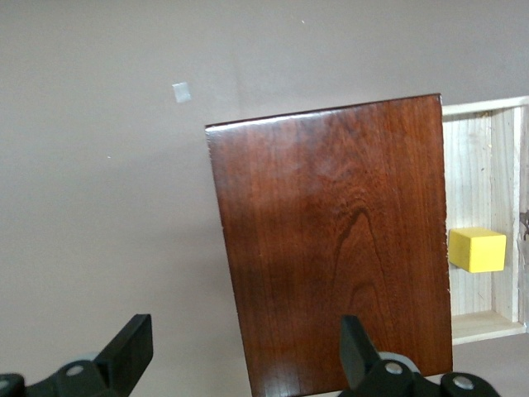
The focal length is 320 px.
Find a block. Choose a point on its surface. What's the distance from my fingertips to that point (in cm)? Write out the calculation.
Where the fingertips would meet: pixel (247, 323), depth: about 16.4 cm
Block: pixel (476, 248), depth: about 41.8 cm
Ahead = object depth - fingertip depth = 41.8 - 16.4 = 25.4 cm
Right of the fingertips: about 28.6 cm
Down from the fingertips: about -0.1 cm
Distance = sqrt(ahead^2 + right^2 + down^2) = sqrt(25.4^2 + 28.6^2 + (-0.1)^2) = 38.3 cm
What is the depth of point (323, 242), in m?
0.367
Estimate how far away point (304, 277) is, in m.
0.373
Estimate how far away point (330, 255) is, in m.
0.371
